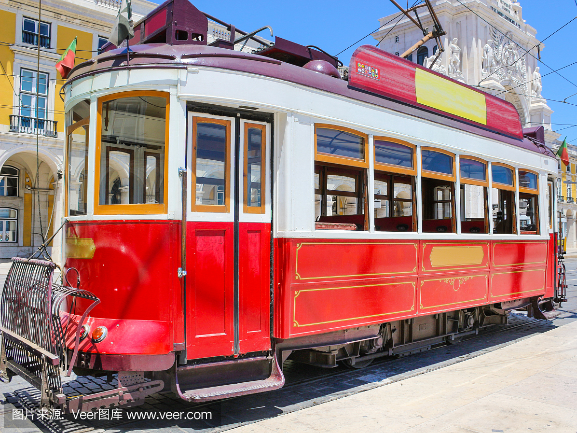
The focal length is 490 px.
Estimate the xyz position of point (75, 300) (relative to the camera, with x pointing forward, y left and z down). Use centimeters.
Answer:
(416, 183, 72)

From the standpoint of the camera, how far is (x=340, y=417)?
436 cm

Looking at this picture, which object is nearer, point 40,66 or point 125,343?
point 125,343

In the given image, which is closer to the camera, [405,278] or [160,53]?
[160,53]

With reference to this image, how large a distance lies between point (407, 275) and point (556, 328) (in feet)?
16.9

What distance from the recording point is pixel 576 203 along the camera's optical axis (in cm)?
5050

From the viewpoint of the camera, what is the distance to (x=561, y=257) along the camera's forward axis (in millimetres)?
9227

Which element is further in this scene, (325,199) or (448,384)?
(325,199)

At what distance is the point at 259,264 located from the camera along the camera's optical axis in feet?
14.5

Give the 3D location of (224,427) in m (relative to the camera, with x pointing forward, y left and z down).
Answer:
(4.03, 0.53, 1.75)

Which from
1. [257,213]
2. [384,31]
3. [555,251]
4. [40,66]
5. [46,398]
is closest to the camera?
[46,398]

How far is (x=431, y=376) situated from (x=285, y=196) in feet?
9.88

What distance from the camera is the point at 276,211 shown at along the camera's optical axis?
4516mm

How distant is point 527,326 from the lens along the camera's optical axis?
932 centimetres

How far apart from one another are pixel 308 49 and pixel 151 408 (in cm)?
414

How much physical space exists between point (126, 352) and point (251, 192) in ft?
5.54

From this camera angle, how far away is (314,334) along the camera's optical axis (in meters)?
4.65

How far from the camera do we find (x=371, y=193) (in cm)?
522

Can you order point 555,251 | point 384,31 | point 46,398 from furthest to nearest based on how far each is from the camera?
point 384,31
point 555,251
point 46,398

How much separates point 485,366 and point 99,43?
21.0 metres

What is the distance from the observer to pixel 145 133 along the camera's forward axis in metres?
4.29

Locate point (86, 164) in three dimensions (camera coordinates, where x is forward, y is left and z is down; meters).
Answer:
(4.29, 1.78, -0.46)

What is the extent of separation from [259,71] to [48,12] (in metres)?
20.0
